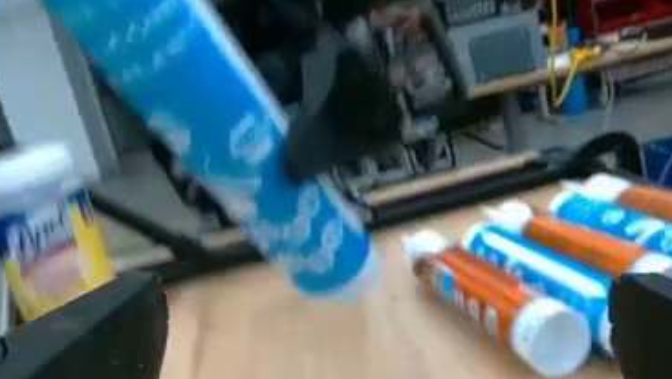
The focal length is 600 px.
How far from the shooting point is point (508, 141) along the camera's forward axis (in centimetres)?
267.1

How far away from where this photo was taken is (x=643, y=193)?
1.819 ft

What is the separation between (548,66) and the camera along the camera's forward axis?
2247mm

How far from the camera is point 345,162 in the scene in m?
0.283

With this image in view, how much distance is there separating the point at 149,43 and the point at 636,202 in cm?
48.8

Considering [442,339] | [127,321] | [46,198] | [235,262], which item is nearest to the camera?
[127,321]

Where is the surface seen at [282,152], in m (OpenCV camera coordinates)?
(-0.022, -0.016, 0.252)

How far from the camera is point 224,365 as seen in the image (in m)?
0.529

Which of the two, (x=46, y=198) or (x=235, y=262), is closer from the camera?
(x=46, y=198)

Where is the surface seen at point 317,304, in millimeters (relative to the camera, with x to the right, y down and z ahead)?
(-19, 116, 599)

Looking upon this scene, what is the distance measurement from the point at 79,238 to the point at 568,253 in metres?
0.493

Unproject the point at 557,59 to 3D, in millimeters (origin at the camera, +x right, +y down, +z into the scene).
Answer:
(861, -506, 2312)

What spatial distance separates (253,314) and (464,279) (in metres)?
0.236

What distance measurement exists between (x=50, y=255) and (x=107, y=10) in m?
0.496

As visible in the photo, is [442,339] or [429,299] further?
[429,299]

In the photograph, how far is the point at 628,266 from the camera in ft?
1.438

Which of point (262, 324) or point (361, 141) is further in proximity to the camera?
point (262, 324)

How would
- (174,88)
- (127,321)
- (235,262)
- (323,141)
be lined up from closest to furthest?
(127,321)
(174,88)
(323,141)
(235,262)

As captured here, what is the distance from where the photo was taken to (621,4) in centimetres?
390.7

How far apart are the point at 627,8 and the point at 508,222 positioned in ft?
12.935

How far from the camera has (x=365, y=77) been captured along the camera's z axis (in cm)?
29.0

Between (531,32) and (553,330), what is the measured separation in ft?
6.684

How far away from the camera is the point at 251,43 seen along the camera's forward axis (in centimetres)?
32.8
